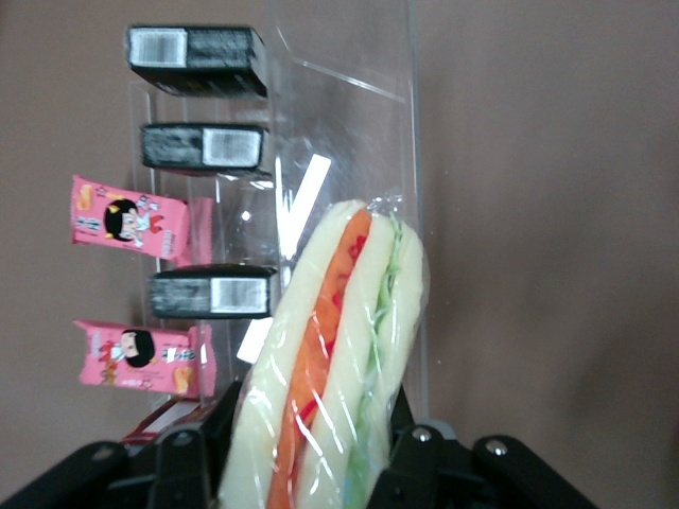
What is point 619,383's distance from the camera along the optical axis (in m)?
0.346

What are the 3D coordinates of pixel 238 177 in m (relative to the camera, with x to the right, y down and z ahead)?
(-0.068, -0.050, 0.264)

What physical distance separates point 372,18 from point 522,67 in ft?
0.620

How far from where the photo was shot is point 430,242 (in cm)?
36.0

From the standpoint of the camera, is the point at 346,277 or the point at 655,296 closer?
the point at 346,277

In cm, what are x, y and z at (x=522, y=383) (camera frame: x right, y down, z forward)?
(15.6, 11.3, 35.7)

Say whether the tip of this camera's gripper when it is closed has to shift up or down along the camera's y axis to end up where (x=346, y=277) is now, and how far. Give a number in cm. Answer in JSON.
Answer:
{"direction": "up", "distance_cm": 4.5}

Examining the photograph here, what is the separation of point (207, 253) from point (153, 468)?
0.256 metres

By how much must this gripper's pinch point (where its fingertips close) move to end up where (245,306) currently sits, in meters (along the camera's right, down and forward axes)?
(-0.046, -0.024, 0.078)

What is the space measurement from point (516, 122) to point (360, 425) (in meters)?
0.307

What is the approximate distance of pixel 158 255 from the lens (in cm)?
32.1

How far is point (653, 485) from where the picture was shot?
1.138 ft

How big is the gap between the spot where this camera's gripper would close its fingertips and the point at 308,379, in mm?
25

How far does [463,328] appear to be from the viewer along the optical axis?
0.361m

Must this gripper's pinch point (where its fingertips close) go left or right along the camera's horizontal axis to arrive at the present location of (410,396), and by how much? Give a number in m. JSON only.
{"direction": "right", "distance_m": 0.065}

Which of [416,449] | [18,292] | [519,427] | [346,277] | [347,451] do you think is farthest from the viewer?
[18,292]

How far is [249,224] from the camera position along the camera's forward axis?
0.371 metres

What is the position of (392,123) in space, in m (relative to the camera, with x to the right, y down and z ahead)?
(0.025, -0.068, 0.212)

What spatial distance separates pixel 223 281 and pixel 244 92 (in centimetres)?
12.3

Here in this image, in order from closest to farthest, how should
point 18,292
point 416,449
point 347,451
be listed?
point 416,449, point 347,451, point 18,292

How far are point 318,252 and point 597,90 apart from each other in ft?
1.034

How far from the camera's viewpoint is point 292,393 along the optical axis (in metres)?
0.131

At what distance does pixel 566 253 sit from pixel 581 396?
124 millimetres

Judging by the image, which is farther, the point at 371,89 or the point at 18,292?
the point at 18,292

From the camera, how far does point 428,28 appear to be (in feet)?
1.149

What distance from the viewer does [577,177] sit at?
1.121 ft

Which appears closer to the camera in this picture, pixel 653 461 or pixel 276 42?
pixel 276 42
